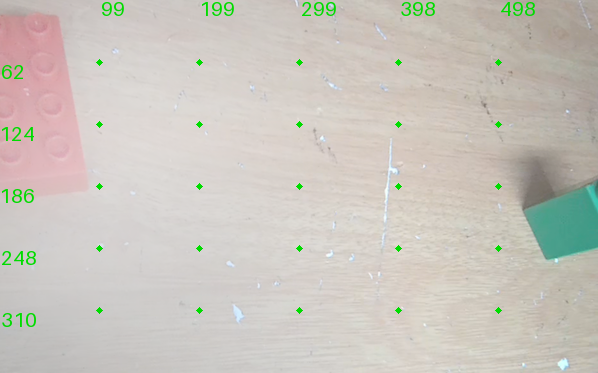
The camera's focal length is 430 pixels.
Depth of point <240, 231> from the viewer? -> 19.8 centimetres.
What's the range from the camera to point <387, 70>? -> 26.8 centimetres.
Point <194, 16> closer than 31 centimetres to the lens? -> Yep.
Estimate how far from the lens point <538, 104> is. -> 31.2 centimetres.
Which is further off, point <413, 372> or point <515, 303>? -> Point <515, 303>.
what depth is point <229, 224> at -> 19.7 centimetres.
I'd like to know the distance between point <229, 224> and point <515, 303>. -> 16.9 centimetres.
